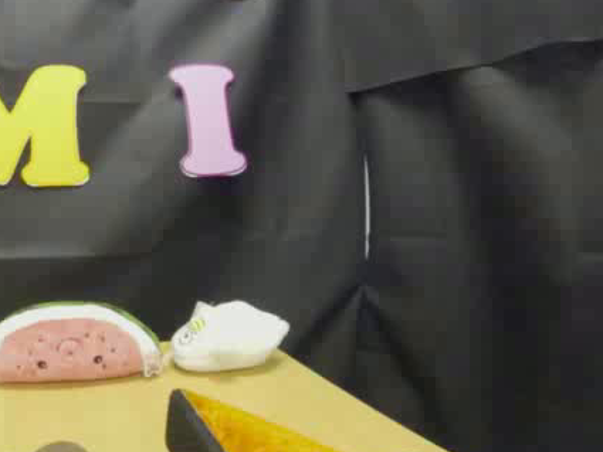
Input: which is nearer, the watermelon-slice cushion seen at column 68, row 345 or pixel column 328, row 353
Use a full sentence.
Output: Of the two, the watermelon-slice cushion seen at column 68, row 345 and pixel column 328, row 353, the one nearest the camera is the watermelon-slice cushion seen at column 68, row 345.
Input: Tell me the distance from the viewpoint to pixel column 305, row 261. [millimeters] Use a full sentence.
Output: The range from the camera to pixel column 305, row 261 is 1161 millimeters.
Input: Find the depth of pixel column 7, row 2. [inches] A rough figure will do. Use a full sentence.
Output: The camera sees pixel column 7, row 2 at a depth of 31 inches.
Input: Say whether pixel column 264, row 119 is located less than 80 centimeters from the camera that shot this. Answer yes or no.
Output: no
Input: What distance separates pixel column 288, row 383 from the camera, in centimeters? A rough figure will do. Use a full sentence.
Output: Relative to the camera, pixel column 288, row 383 sits at a depth of 70 centimeters.
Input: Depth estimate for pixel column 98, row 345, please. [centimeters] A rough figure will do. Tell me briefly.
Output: The depth of pixel column 98, row 345 is 62 centimeters.
